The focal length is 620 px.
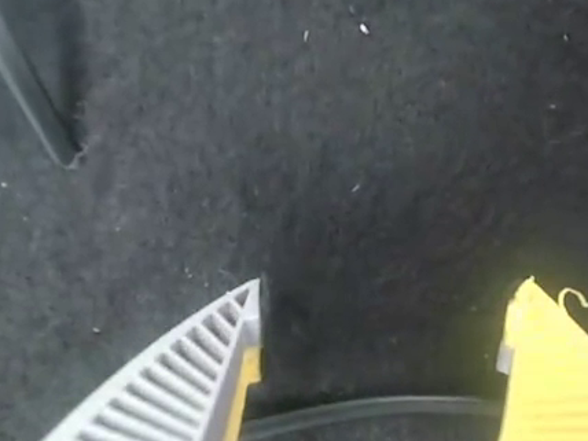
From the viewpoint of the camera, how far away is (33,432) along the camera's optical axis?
0.435 ft

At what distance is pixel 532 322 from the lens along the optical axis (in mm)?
109

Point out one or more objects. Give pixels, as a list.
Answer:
- black cable (362, 412)

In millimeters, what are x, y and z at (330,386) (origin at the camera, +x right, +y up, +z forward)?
(8, -35, 132)

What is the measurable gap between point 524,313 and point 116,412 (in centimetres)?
7.1

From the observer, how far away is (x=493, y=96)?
0.123 m

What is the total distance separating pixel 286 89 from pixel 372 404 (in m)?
0.068

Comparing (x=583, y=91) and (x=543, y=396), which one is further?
(x=583, y=91)

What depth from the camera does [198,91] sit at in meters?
0.122

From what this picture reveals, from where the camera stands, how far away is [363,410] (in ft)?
0.434

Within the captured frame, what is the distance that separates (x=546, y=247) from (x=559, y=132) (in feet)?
0.078

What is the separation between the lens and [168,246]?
0.126 metres

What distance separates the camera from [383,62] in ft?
0.400

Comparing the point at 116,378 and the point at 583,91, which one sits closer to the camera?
the point at 116,378

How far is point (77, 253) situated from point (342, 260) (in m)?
0.052

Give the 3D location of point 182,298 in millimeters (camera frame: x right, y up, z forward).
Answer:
(-23, -16, 128)

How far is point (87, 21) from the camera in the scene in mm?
120
